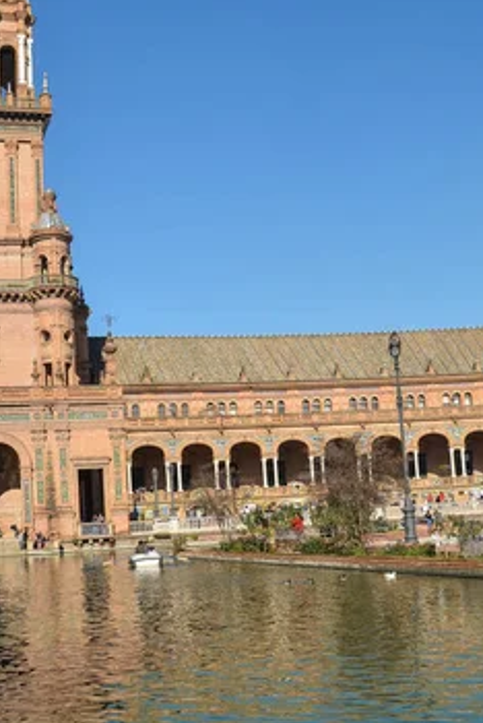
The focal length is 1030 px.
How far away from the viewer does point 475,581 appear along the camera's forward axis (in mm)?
26231

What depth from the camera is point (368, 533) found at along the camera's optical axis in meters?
42.3

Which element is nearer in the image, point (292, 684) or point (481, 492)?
point (292, 684)

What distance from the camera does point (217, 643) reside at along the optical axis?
18562 mm

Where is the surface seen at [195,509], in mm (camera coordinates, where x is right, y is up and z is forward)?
(-3018, -9536, 67329)

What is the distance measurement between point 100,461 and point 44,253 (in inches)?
559

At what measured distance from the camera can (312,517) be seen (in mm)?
44533

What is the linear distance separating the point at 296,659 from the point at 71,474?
49833 mm

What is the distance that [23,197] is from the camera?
2752 inches

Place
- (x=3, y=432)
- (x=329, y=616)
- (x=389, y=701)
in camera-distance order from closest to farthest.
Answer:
1. (x=389, y=701)
2. (x=329, y=616)
3. (x=3, y=432)

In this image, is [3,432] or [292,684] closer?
[292,684]

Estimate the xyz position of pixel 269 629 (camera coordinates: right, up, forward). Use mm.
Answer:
(527, -5087, 19939)

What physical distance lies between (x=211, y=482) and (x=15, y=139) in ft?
92.7

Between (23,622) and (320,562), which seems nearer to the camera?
(23,622)

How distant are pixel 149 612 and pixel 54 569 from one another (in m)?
20.4

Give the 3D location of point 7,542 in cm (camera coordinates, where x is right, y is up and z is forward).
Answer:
(-1356, -1043, 6011)

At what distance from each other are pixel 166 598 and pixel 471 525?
12.3 m

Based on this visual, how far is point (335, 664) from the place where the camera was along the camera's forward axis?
15.6 meters

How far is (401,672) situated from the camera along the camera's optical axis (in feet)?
47.8

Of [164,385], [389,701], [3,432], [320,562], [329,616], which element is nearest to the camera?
[389,701]

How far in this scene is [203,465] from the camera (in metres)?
77.9

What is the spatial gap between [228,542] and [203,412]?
31.2m

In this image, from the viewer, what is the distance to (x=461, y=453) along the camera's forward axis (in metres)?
80.4
